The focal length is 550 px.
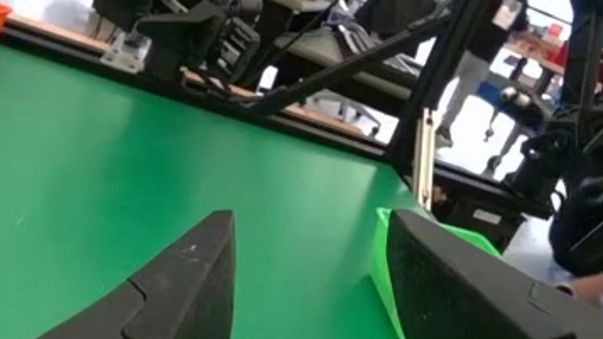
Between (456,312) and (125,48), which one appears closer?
(456,312)

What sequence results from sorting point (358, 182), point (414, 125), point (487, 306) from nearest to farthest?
point (487, 306) → point (358, 182) → point (414, 125)

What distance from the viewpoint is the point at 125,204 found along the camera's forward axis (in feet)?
1.449

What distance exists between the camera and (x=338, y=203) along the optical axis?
617 mm

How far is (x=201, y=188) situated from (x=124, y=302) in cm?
46.1

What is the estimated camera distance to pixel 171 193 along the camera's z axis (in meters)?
0.489

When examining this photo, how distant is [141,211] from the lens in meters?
0.442

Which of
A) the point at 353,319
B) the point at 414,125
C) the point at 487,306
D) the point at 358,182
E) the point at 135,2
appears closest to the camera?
the point at 487,306

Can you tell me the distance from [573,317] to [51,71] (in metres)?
0.675

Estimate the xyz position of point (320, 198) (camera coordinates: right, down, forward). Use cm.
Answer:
(1.9, 3.1, 61.1)

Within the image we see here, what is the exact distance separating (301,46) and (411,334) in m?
1.097

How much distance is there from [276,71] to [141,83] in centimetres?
50.4

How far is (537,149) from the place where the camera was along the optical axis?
86.3 cm

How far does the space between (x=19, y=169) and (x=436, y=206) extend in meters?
0.620

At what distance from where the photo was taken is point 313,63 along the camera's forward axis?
3.672 ft

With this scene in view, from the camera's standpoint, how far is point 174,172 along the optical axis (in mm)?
526

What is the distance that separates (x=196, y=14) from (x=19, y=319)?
29.6 cm

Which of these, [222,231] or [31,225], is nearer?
[222,231]

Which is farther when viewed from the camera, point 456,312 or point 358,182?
point 358,182

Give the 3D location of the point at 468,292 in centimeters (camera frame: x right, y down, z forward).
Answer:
(2.2, 1.6, 7.5)

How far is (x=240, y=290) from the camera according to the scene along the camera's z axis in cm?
39.9

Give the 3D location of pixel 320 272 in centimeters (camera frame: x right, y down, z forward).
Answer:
(1.4, 8.6, 46.8)

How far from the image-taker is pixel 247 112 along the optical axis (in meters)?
0.751
